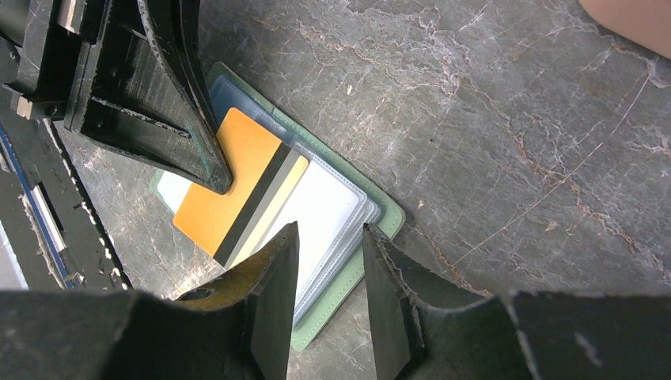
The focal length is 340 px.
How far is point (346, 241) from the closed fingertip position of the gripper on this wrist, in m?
0.032

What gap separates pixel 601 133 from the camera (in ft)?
0.466

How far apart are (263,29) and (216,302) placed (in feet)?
0.622

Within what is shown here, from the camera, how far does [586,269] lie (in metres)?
0.145

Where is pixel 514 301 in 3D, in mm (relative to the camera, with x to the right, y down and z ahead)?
(18, 11, 33)

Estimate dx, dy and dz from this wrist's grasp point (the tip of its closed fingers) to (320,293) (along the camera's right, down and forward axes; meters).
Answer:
(-0.006, 0.039, 0.037)

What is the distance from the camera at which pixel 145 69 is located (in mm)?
177

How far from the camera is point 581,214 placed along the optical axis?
5.73 inches

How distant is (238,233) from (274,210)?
0.028 m

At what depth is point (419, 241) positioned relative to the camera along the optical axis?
6.85 inches

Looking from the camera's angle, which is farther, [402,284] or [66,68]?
[66,68]

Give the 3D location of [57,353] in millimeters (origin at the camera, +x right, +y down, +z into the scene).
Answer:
(-25, 14, 30)

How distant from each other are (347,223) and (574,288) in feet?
0.345

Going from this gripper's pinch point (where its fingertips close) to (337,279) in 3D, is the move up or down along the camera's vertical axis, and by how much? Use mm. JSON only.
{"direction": "down", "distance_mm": 31}

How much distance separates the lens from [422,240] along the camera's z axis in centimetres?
17.3

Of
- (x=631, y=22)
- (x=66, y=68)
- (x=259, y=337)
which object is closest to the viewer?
(x=259, y=337)

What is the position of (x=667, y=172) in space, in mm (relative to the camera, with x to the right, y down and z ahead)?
(131, -7, 134)

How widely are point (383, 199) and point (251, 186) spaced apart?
0.246 feet

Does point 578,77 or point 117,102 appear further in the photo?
point 117,102

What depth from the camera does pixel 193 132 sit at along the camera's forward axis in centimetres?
18.4

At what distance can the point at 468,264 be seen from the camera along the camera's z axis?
0.165 meters

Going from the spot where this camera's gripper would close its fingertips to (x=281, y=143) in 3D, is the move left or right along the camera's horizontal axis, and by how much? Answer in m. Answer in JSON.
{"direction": "left", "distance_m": 0.027}

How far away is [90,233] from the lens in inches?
11.18

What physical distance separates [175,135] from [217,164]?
0.092 ft

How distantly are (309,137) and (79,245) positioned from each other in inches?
9.33

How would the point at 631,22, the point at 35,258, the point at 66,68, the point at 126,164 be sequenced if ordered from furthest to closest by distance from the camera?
the point at 35,258 → the point at 126,164 → the point at 66,68 → the point at 631,22
